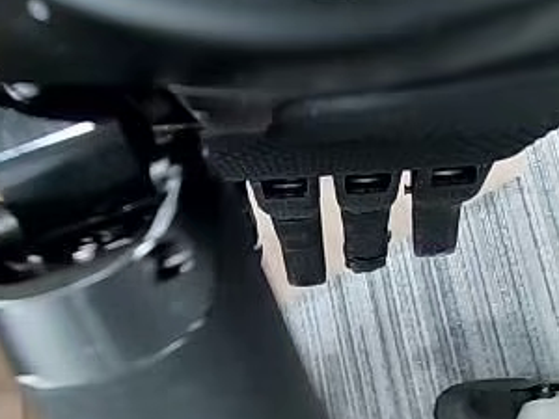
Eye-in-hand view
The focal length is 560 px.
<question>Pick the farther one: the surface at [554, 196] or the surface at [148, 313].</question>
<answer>surface at [554, 196]</answer>
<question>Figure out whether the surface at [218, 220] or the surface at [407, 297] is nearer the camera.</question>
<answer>surface at [218, 220]</answer>
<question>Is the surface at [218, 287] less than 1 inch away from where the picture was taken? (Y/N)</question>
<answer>N</answer>
